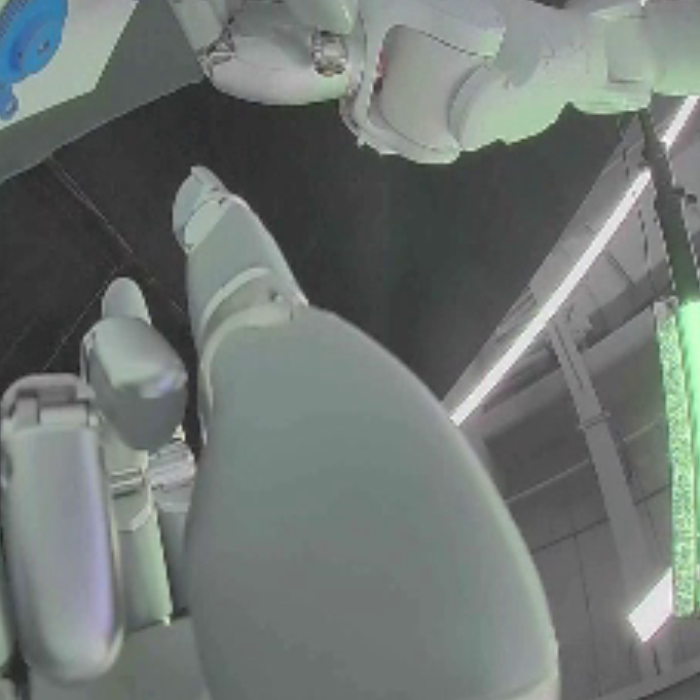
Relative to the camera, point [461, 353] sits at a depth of 148.4 cm.
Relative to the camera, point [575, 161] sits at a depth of 129.2 cm.
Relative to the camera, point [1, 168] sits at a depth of 26.6 cm.
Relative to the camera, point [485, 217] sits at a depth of 127.9 cm.
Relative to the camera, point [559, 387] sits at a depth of 300.5 cm.
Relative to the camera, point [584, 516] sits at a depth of 269.6 cm.
